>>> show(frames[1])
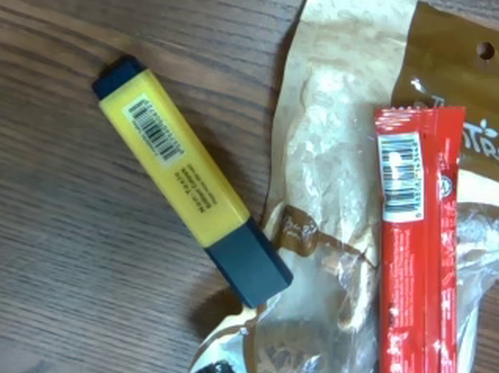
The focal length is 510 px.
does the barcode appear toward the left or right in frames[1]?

right

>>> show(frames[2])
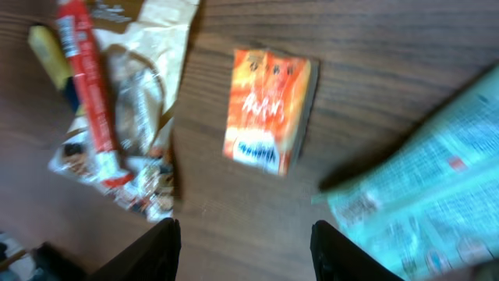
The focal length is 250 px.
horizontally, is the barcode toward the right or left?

left

